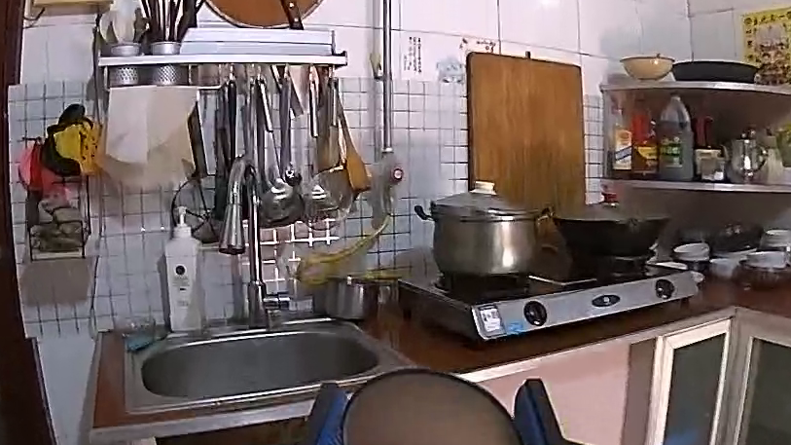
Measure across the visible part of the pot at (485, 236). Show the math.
Physical span ≈ 21.8 cm
Edges: (481, 182), (481, 276)
Span in the image = 276 − 182 = 94 px
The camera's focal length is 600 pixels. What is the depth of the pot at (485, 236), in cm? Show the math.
Distance from the camera = focal length × physical span / span in the image = 600 × 21.8 / 94 = 139.1 cm
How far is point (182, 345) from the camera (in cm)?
121.7
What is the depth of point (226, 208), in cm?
117.1
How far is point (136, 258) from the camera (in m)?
1.309
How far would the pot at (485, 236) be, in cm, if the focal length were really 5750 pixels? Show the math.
Distance from the camera = focal length × physical span / span in the image = 5750 × 21.8 / 94 = 1333.5 cm
